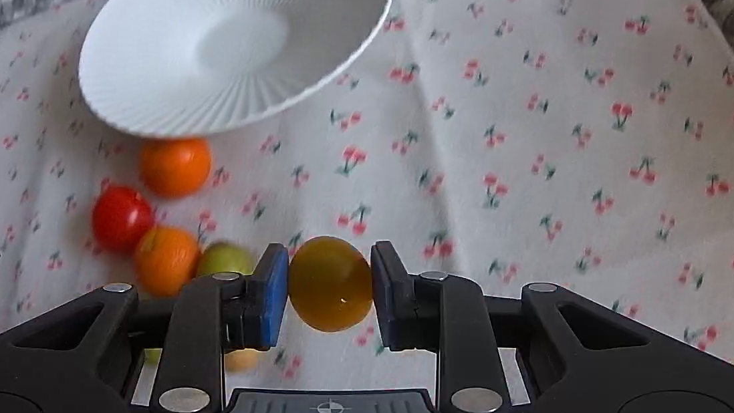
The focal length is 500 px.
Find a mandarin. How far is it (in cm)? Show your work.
Location: (174, 166)
Opposite edges: (174, 139), (176, 198)
Size in pixels = sqrt((176 - 174)^2 + (198 - 139)^2) = 59 px
True size: about 3.3 cm
Depth = focal length * true size / size in pixels = 500 * 3.3 / 59 = 28.0 cm
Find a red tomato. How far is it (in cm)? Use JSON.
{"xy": [122, 218], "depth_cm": 24.8}
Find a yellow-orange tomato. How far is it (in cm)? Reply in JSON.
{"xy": [329, 293], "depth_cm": 12.8}
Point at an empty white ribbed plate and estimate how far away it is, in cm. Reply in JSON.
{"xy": [144, 1], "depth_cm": 35.3}
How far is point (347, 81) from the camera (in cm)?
30.6
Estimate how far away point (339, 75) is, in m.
0.31
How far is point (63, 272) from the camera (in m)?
0.26
